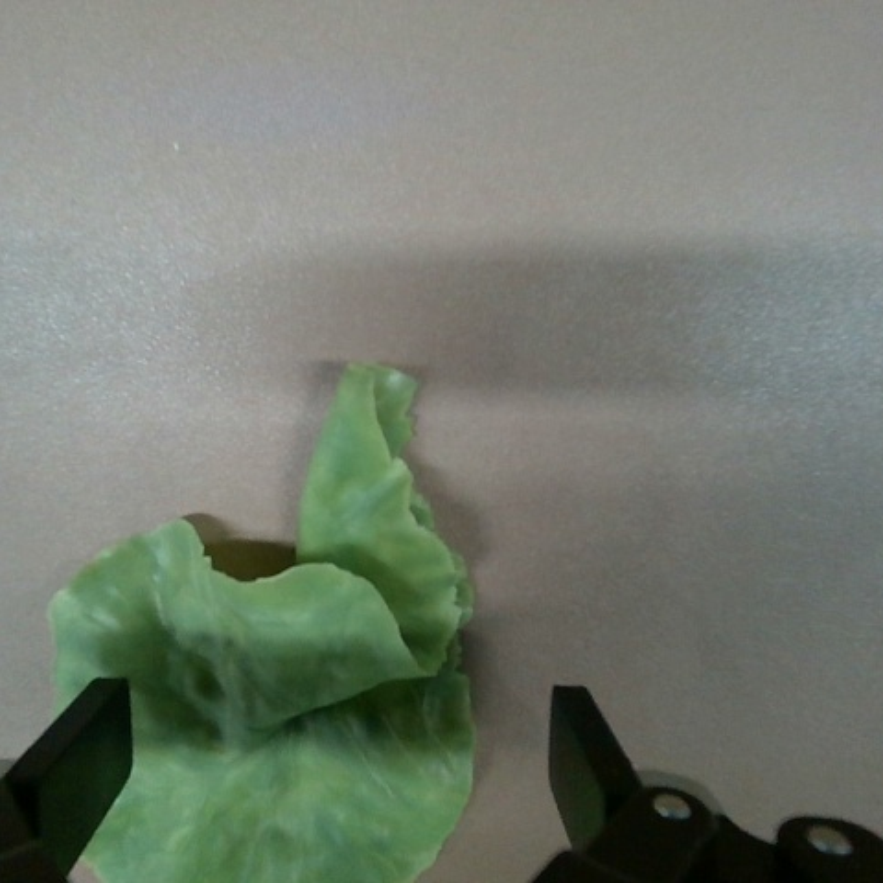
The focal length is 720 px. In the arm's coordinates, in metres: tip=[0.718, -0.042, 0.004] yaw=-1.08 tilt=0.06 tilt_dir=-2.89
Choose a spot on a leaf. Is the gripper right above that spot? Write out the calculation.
Leaf: pixel (286, 699)
Going straight down, the gripper lands at: (341, 718)
Error right in the picture ≈ -0.011 m
Error up in the picture ≈ 0.009 m
Picture right, in the arm's axes = (cos(yaw), sin(yaw)) = (cos(-1.08), sin(-1.08)) = (0.471, -0.882)
Picture up, in the arm's axes = (-sin(yaw), cos(yaw)) = (0.882, 0.471)
Move = error right · picture right + error up · picture up = -0.011 · (0.471, -0.882) + 0.009 · (0.882, 0.471) = (0.003, 0.014) m
Goal = tip + move = (0.718, -0.042) + (0.003, 0.014) = (0.721, -0.028) m
Length of the move = √(0.003² + 0.014²) = 0.014 m
Lined up (within 0.02 m)? 0.014 < 0.02, so yes
